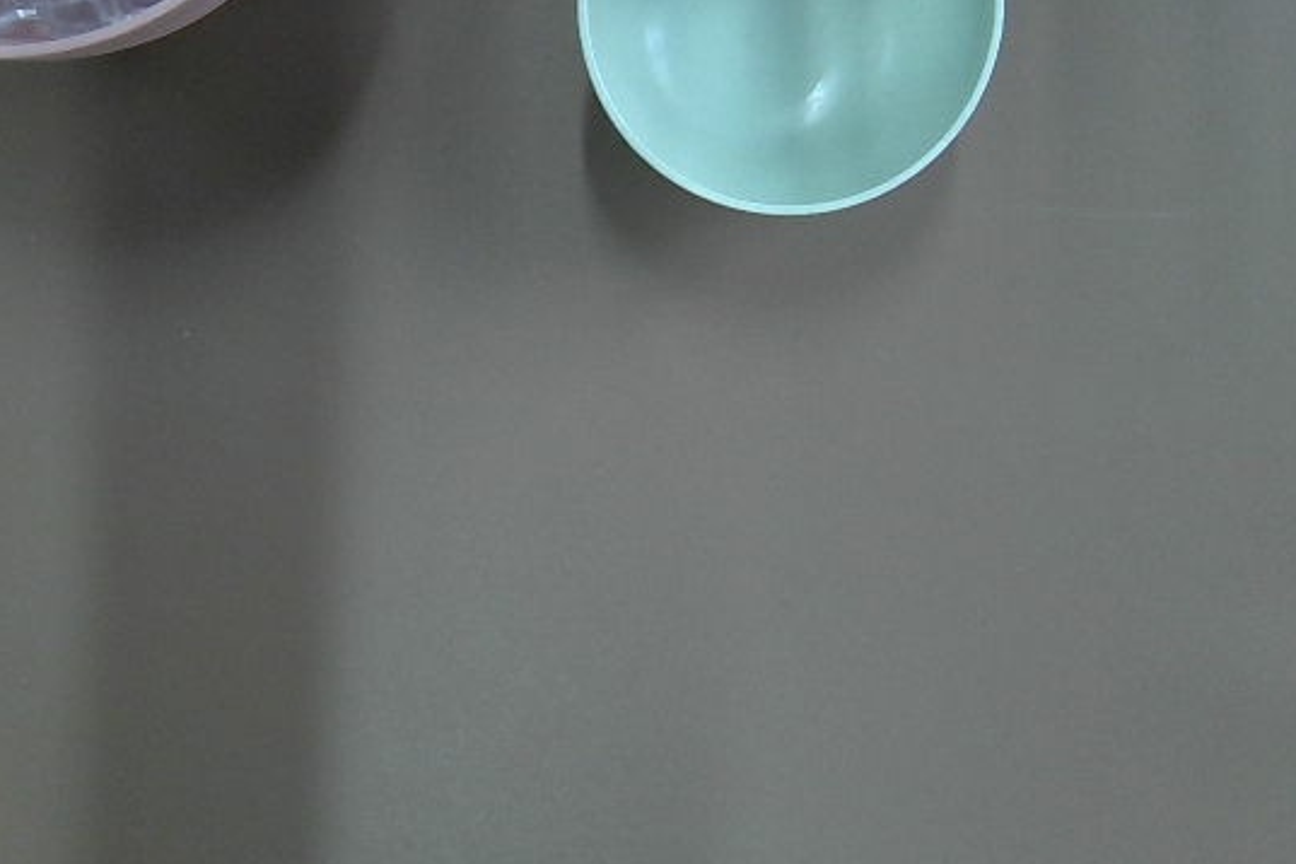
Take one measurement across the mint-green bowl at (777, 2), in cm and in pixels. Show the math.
Actual span ≈ 13.6 cm
Edge pixels: (578, 2), (1005, 2)
Apparent span = 1005 - 578 = 427 px
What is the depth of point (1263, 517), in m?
0.415
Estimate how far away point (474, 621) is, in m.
0.416
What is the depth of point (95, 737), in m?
0.416
